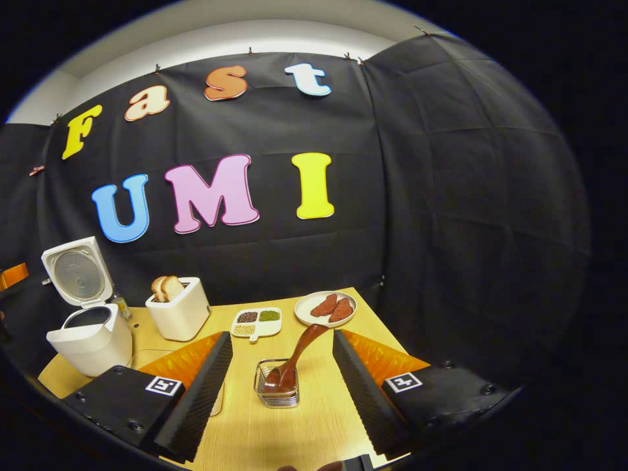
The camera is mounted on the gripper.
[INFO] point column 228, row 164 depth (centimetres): 75.8
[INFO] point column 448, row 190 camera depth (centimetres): 67.8
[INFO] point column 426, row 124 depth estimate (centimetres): 67.7
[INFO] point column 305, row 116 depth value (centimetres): 80.8
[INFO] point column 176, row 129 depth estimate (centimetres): 65.9
